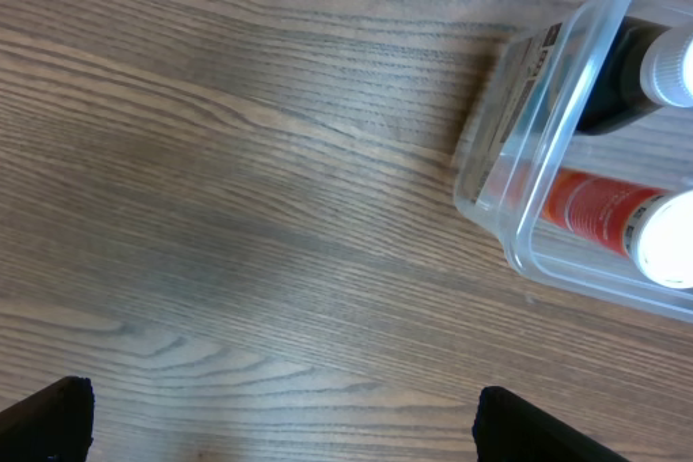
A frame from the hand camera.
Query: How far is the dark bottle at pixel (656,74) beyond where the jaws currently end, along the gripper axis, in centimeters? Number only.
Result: 10.5
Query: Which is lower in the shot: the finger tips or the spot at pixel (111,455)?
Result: the spot at pixel (111,455)
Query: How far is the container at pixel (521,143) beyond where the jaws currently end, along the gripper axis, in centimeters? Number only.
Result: 12.7
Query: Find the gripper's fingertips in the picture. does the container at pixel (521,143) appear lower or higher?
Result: higher
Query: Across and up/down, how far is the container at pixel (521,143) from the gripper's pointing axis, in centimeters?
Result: 10.8 right; 2.7 up
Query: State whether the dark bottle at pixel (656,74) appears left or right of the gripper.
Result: right
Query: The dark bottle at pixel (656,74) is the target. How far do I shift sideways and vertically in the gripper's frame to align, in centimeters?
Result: 14.1 right; 5.8 up
